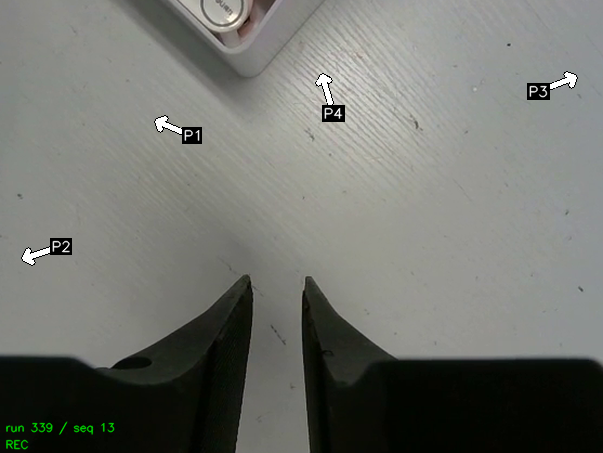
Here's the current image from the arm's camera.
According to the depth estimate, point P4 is 243 millimeters from the camera.
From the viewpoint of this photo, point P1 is 244 millimeters away.
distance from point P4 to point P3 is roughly 146 millimeters
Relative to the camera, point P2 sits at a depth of 256 millimeters.
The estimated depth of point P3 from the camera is 247 millimeters.
